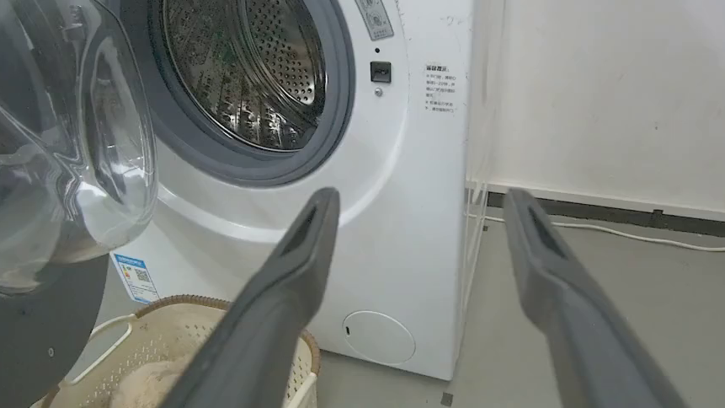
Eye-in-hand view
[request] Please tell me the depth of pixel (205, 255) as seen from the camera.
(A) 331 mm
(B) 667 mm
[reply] (B)
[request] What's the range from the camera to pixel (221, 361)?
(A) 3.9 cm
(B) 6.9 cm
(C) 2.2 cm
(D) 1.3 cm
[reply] (B)
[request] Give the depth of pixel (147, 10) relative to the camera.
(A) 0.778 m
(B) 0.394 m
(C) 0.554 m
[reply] (C)
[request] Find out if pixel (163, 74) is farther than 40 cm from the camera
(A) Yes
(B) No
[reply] (A)
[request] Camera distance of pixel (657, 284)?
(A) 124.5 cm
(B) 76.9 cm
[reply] (B)
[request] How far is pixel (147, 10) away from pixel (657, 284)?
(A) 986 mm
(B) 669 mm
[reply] (A)
